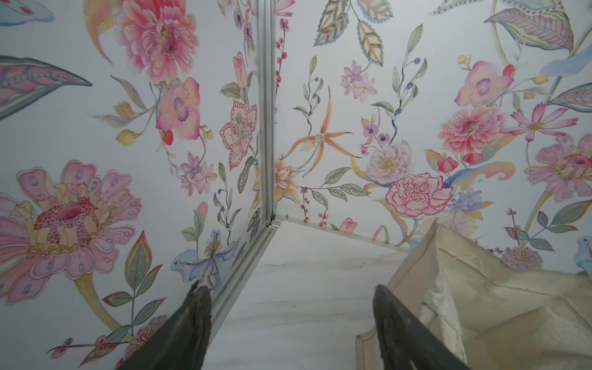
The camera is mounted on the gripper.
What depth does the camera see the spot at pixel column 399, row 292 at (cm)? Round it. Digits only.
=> 26
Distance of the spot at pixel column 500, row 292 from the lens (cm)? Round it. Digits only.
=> 23
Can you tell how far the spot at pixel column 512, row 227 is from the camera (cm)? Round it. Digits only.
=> 54
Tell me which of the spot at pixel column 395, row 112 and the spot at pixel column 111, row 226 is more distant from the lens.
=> spot at pixel column 395, row 112
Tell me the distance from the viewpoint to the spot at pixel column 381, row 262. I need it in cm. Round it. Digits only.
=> 58
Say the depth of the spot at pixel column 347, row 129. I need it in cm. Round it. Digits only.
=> 57
